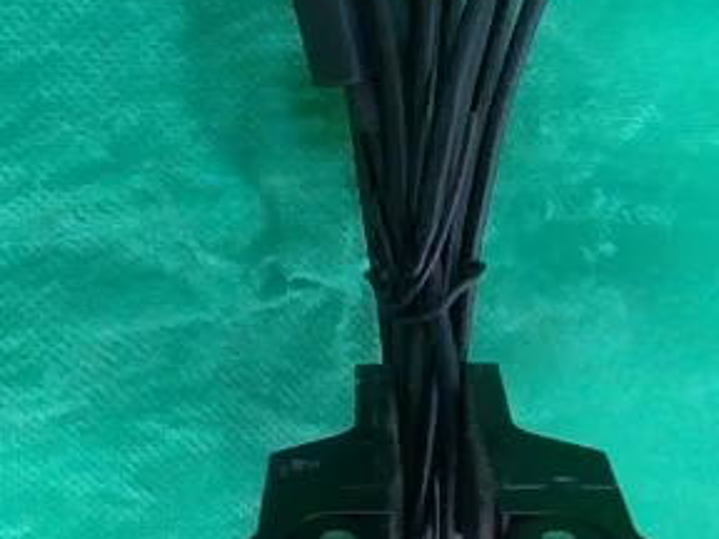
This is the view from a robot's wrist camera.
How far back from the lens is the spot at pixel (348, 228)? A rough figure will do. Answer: 7 in
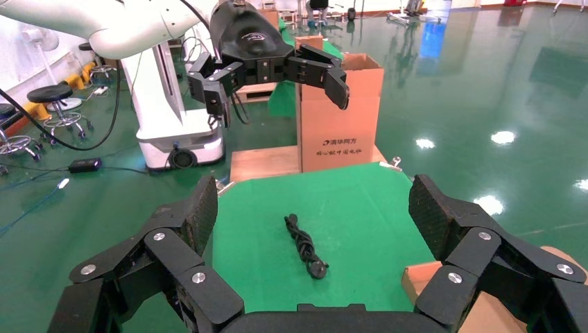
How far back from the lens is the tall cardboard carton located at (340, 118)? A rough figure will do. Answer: 62 in
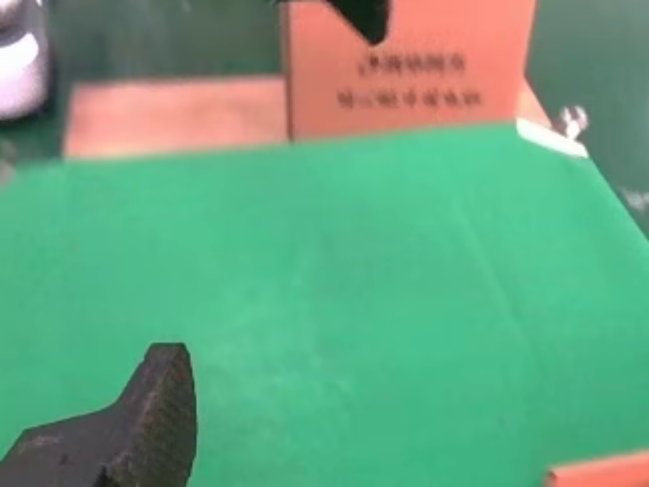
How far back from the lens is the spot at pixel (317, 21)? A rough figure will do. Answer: 57 in
